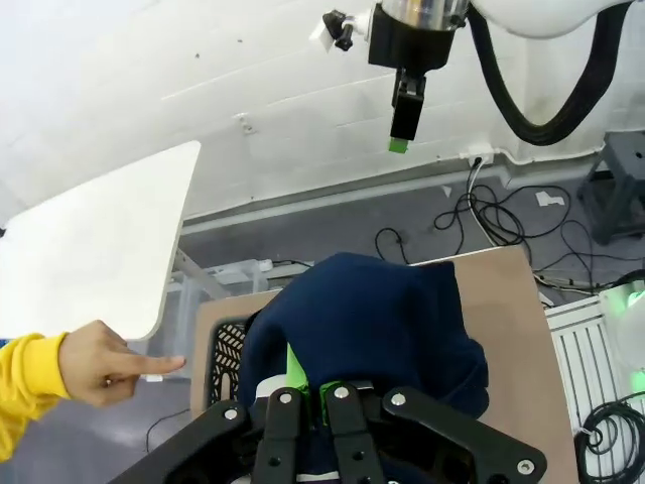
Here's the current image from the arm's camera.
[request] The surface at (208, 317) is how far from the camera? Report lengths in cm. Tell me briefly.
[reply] I'd estimate 65 cm.
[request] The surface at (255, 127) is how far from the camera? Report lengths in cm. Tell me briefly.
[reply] I'd estimate 152 cm.
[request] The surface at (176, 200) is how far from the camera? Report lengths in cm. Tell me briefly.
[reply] I'd estimate 86 cm.
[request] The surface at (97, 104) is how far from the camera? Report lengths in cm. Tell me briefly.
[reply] I'd estimate 133 cm.
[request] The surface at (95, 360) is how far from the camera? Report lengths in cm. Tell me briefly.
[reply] I'd estimate 34 cm.
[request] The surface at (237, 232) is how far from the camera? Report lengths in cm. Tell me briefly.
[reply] I'd estimate 195 cm.
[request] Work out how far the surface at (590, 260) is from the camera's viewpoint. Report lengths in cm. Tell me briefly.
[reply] It's 128 cm away.
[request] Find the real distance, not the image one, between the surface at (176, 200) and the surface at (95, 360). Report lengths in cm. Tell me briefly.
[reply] About 59 cm apart.
